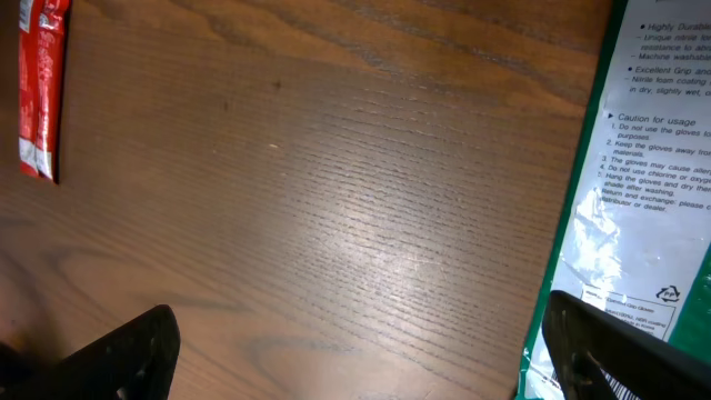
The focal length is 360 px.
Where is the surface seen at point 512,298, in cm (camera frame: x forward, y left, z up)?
(19.7, -8.8, -5.5)

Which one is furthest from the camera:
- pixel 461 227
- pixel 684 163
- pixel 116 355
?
pixel 461 227

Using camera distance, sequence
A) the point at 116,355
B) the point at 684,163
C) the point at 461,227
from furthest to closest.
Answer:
the point at 461,227 → the point at 684,163 → the point at 116,355

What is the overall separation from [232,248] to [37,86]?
175 millimetres

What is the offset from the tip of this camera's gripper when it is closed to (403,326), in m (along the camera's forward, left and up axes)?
(0.131, -0.033, -0.045)

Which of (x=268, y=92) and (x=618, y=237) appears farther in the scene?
(x=268, y=92)

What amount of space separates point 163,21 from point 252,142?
87mm

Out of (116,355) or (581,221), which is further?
(581,221)

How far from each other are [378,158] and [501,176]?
6.3 centimetres

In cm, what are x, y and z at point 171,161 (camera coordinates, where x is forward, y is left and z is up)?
(24.2, 12.2, 2.5)

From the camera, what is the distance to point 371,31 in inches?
6.95

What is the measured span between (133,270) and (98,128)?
0.115 metres

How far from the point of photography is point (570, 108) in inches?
6.31

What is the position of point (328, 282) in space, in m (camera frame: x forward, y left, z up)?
(0.233, 0.015, -0.054)

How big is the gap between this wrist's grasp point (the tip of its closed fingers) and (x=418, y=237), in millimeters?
116

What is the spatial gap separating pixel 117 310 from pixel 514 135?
1.135 feet

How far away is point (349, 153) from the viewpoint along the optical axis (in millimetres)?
201

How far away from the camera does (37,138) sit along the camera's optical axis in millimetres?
263

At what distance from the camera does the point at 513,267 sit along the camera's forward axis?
0.192 meters

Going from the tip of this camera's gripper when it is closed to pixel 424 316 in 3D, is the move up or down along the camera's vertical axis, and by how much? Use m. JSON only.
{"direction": "down", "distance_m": 0.037}

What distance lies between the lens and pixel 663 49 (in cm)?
13.7

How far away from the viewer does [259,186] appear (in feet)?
0.742

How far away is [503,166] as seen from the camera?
0.581 ft

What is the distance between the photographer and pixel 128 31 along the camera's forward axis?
22.0cm

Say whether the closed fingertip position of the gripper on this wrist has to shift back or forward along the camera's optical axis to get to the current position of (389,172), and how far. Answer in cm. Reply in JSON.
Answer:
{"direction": "forward", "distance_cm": 10.2}

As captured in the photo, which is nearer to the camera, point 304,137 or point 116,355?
point 116,355

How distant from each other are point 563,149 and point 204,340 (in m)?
0.287
